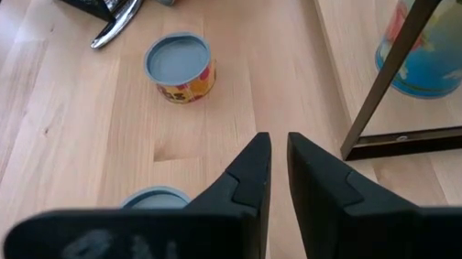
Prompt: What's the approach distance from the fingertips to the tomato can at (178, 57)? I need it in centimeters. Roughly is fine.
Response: I'd say 19 centimeters.

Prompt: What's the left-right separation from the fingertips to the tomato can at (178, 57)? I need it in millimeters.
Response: 84 millimeters left.

